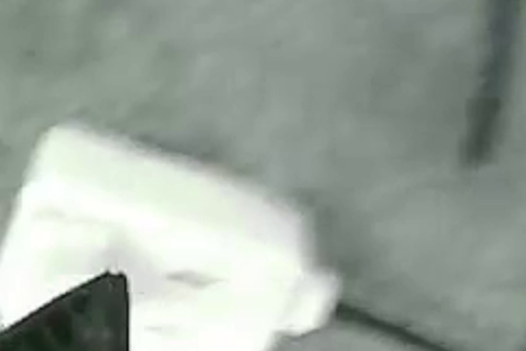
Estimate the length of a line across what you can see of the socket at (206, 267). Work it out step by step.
Actual size ≈ 6.2 cm
Endpoints: (9, 218), (339, 301)
Size in the image = √((339 - 9)² + (301 - 218)²) = 340 px
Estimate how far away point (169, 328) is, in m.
0.17
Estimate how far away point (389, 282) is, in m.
0.18
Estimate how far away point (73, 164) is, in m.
0.16
